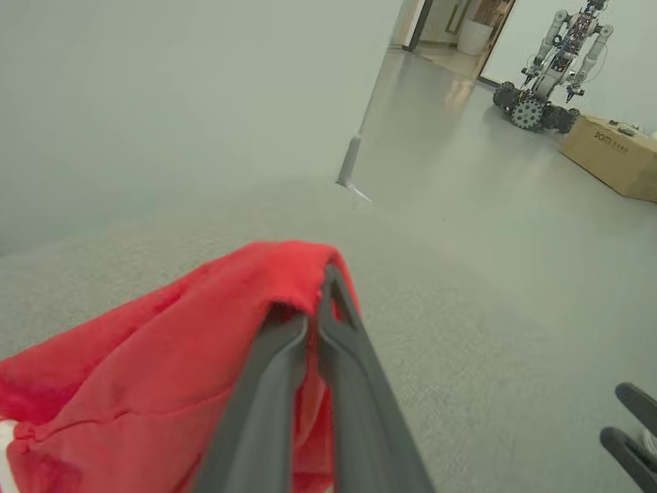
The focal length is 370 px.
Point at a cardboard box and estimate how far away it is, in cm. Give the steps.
Position in the image: (646, 171)
Edges: (612, 188), (640, 135)
Size in pixels = sqrt((640 - 612)^2 + (188 - 135)^2) = 60 px
Physical size: about 29.9 cm
Depth = focal length * physical size / size in pixels = 370 * 29.9 / 60 = 184.4 cm
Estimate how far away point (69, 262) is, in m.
0.320
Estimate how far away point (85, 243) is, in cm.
34.4
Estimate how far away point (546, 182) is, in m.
1.798
